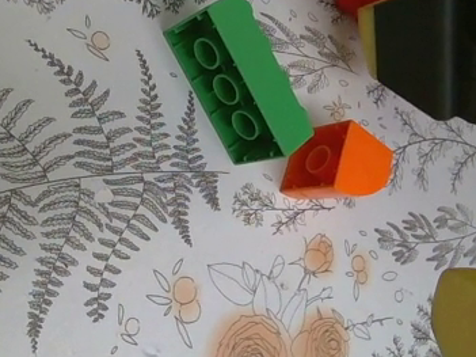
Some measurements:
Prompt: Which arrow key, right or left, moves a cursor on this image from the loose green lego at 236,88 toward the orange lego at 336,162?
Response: right

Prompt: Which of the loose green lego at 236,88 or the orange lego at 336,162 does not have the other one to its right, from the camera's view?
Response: the orange lego

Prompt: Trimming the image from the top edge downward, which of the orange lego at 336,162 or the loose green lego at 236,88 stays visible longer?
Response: the orange lego

